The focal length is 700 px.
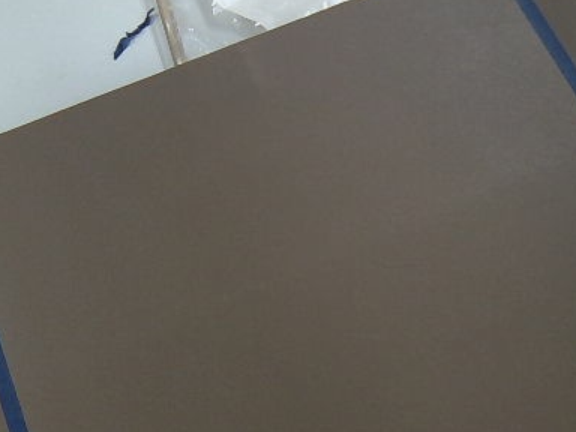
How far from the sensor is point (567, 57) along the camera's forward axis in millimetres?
470

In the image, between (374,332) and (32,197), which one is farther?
(32,197)

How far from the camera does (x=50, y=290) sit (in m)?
0.425

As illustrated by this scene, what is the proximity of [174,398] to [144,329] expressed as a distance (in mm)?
46

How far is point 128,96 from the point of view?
0.472 metres

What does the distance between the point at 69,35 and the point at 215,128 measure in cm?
22.3

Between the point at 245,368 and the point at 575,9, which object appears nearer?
the point at 245,368

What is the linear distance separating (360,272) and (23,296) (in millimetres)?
205

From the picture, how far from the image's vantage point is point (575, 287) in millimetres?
414

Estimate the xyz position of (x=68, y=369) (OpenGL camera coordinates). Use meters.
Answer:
(-0.129, -0.090, -0.408)

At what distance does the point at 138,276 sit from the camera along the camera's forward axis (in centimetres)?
42.6

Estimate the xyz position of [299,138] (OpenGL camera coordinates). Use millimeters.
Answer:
(7, 50, -456)

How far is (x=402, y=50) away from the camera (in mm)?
477

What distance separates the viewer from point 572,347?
0.400 meters

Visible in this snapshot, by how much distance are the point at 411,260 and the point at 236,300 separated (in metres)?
0.110

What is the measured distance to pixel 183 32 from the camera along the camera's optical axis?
0.601 metres

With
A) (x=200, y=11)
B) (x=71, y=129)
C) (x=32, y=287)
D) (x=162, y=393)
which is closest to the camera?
(x=162, y=393)

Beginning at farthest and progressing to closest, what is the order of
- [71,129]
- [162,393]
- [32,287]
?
[71,129] > [32,287] > [162,393]

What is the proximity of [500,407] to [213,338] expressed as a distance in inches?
6.73

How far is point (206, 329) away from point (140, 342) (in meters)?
0.040

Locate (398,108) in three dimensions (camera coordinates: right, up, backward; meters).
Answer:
(0.072, 0.070, -0.461)

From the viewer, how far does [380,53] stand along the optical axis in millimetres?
477

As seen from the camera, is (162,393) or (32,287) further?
(32,287)
